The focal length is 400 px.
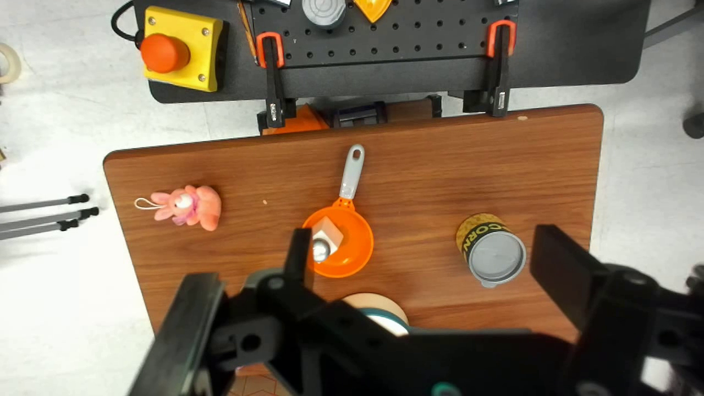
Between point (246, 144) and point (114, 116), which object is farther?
point (114, 116)

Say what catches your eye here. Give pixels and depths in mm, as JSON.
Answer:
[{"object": "pot", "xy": [379, 302], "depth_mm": 517}]

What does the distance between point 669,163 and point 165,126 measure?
1.55 meters

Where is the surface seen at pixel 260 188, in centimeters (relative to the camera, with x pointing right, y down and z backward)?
(-11.1, -1.2, -49.6)

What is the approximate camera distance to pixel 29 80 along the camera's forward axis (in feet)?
3.84

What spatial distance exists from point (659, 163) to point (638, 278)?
1.45 metres

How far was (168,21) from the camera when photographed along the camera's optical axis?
16.96 inches

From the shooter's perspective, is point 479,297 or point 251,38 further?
point 479,297

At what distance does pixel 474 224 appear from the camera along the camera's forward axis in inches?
19.14

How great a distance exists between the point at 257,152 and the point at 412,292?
0.900ft

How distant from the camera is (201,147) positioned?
0.48 m

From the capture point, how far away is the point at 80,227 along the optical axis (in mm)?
1324

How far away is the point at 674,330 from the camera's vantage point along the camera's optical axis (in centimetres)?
11.2

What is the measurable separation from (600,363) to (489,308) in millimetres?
513

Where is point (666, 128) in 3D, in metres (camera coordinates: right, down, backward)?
(0.955, -0.208, -1.221)

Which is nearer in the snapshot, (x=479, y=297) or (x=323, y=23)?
(x=323, y=23)

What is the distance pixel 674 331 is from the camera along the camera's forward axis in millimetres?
112

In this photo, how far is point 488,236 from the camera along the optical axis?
0.45 metres
